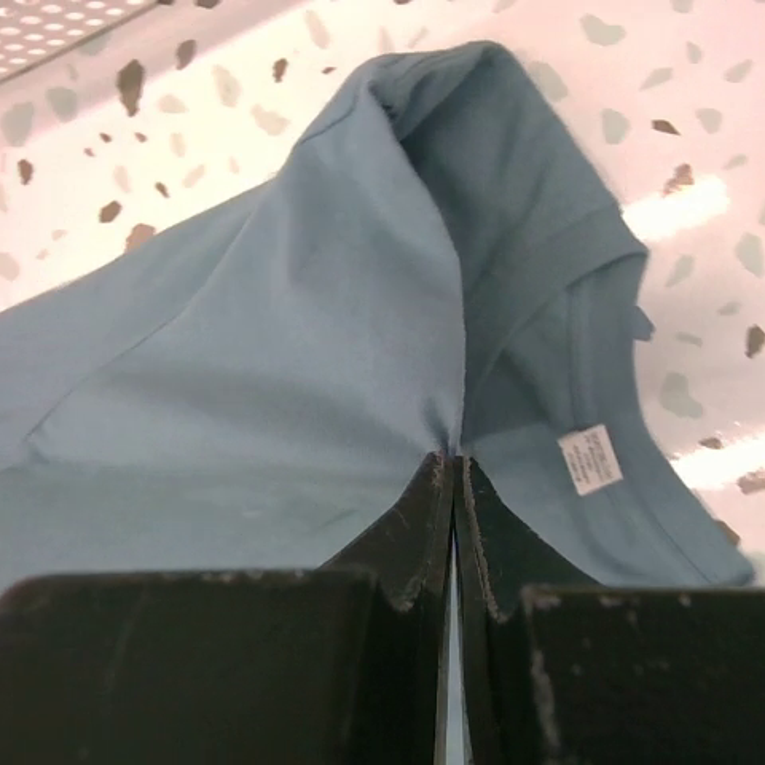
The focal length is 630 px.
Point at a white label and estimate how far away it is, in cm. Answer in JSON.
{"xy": [590, 455], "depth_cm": 26.8}
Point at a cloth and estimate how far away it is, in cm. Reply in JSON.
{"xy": [228, 397], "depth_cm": 27.6}
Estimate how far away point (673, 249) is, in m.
0.255
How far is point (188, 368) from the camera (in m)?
0.281
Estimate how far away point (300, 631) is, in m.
0.032
